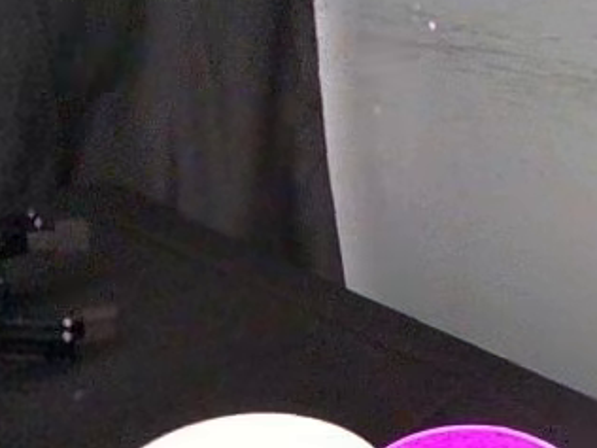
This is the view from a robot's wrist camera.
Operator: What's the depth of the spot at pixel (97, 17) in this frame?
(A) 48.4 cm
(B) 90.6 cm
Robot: (B)
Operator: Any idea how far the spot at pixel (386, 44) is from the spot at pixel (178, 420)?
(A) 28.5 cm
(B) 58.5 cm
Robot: (B)
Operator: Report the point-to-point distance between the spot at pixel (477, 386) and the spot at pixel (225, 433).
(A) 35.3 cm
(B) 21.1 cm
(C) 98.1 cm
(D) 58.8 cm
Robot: (B)
